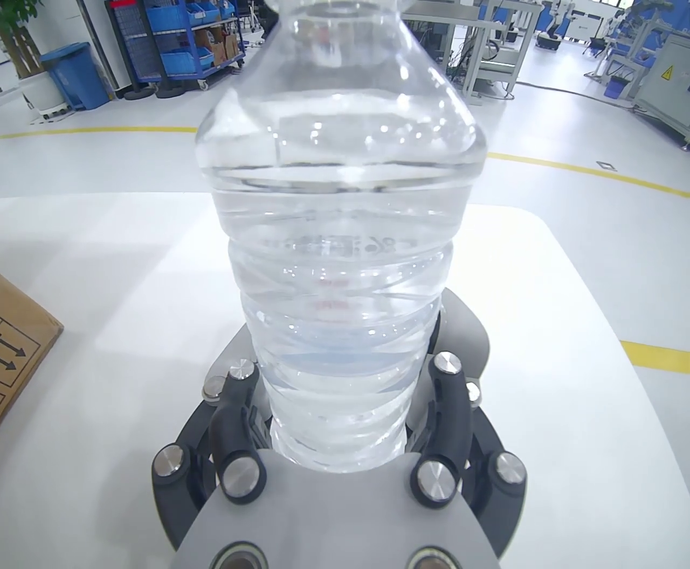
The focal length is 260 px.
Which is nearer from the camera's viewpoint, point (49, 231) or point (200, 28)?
point (49, 231)

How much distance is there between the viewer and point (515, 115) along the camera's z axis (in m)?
2.28

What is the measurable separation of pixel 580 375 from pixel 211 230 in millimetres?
321

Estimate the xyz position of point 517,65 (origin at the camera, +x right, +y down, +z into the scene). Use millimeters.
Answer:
(1890, -2390, 2471)

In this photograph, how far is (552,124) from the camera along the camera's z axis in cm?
217.3

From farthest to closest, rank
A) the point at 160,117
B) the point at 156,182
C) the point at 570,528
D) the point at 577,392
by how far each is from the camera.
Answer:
the point at 160,117 > the point at 156,182 > the point at 577,392 > the point at 570,528

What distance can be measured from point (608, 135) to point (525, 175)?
5.007 ft

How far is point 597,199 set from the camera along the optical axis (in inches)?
56.82

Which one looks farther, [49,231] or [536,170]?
[536,170]

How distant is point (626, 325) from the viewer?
2.959 ft

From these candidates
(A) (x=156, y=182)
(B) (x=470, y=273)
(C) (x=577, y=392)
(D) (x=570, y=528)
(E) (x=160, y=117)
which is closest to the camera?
(D) (x=570, y=528)

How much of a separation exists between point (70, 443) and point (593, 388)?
1.060 ft

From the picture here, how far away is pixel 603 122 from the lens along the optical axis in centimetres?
231.9

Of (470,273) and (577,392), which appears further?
(470,273)

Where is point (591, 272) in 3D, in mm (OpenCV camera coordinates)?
(1097, -86, 1069)

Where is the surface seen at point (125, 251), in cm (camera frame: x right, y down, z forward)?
(-19.9, -3.8, 24.0)

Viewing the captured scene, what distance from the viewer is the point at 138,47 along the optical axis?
91.12 inches

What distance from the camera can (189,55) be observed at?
7.668ft

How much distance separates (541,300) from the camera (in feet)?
0.67

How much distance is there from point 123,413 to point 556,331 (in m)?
0.29

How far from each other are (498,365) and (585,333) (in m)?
0.08

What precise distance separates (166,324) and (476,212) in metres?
0.31

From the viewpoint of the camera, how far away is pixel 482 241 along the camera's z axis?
0.25 m
